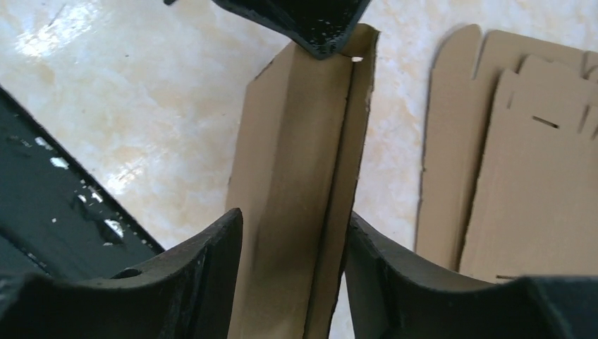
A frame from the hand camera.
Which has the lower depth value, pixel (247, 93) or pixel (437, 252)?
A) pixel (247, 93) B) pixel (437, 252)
A) pixel (247, 93)
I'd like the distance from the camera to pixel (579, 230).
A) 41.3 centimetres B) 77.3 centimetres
A) 41.3 centimetres
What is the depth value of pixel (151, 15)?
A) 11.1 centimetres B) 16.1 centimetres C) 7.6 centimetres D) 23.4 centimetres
D) 23.4 centimetres
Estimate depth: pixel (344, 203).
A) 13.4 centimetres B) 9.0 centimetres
A) 13.4 centimetres
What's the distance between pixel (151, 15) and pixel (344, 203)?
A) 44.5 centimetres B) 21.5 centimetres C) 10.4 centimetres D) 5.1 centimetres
B) 21.5 centimetres
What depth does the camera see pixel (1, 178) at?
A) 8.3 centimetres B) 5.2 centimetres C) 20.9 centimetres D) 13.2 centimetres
C) 20.9 centimetres
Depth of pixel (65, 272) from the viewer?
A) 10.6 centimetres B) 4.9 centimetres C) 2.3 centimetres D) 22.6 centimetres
D) 22.6 centimetres
